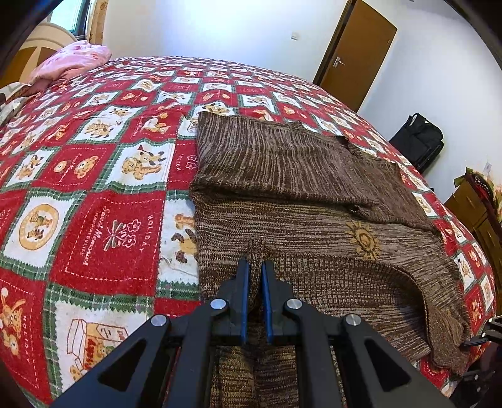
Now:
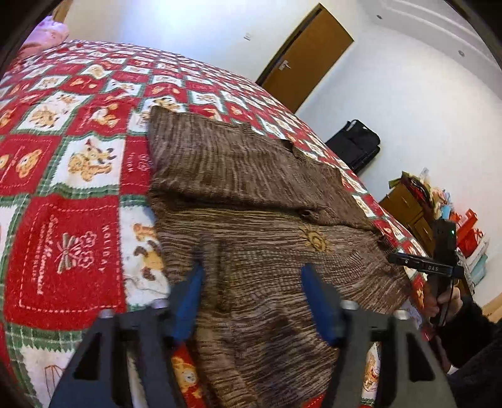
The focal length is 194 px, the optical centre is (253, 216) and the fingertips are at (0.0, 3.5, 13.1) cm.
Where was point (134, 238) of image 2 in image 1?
[174, 226]
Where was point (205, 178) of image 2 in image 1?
[245, 173]
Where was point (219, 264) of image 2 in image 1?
[251, 253]
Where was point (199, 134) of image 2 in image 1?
[245, 134]
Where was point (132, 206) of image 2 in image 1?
[177, 199]
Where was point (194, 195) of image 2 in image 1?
[233, 188]
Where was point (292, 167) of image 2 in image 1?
[345, 162]
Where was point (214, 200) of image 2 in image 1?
[253, 193]
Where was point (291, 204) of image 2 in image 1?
[338, 198]
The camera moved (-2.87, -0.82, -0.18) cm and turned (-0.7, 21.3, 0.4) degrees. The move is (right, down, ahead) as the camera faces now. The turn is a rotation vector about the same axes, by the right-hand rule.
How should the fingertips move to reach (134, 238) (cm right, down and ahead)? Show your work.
In image 1: (174, 226)
Lens distortion: too large to triangulate
Depth by eye ≈ 11.2 cm
Right of the camera ≈ -8.0 cm
Down from the camera ≈ 1.4 cm
From the fingertips = (right, down, depth) - fingertips = (-8.0, 1.4, 11.2) - (0.0, 3.5, 13.1) = (-8.0, -2.1, -1.9) cm
Between the fingers? no
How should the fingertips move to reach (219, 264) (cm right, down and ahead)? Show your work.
In image 1: (251, 253)
Lens distortion: small
Without the rotation = (251, 253) rotated by (0.7, -21.3, -0.4) degrees = (175, 254)
Parallax in x = 175 - 219 = -44 px
Pixels from centre = 175 - 253 = -78 px
Depth = (focal length × move right - pixels from centre × move ahead) / parallax = (194 × (-2.87) - (-78) × (-0.18)) / (-44) = (-556.78 - 14.04) / (-44) = -570.82 / (-44) = 13.0 cm
Right of the camera = (x - centre x) × depth / focal length = (219 - 253) × 13.0 / 194 = -2.3 cm
Down from the camera = (y - centre y) × depth / focal length = (264 - 216) × 13.0 / 194 = 3.2 cm
From the fingertips = (right, down, depth) - fingertips = (-2.3, 3.2, 13.0) - (0.0, 3.5, 13.1) = (-2.3, -0.3, -0.1) cm
Between the fingers? maybe
